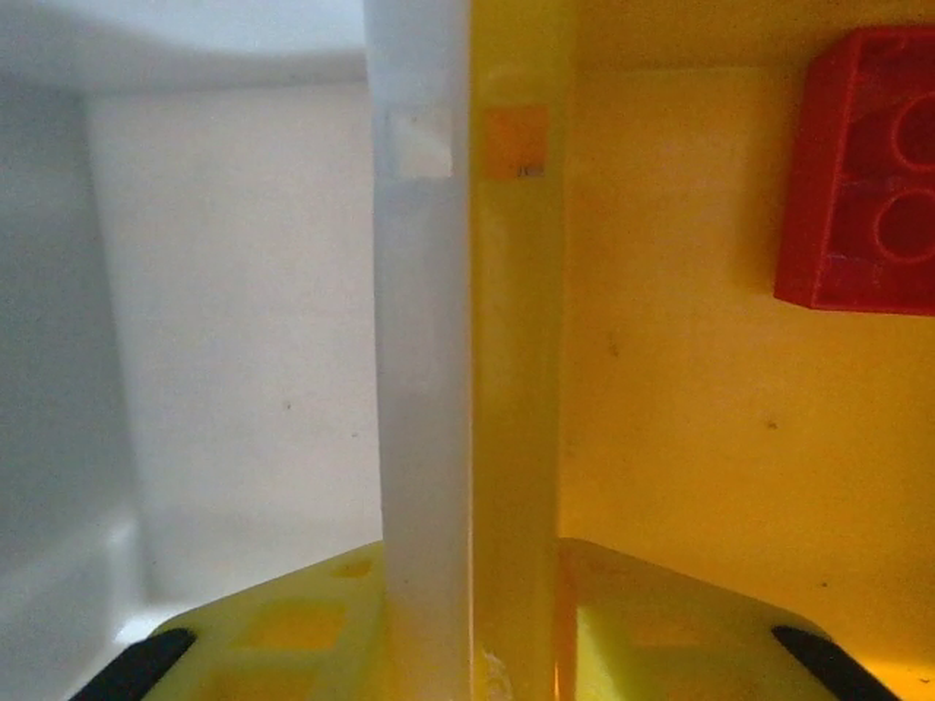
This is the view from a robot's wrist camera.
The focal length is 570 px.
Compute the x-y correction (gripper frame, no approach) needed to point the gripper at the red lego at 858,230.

6.8 centimeters to the right and 4.8 centimeters up

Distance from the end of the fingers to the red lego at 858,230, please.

around 9.0 centimeters

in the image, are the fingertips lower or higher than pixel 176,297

lower

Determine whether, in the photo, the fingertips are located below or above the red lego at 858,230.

below

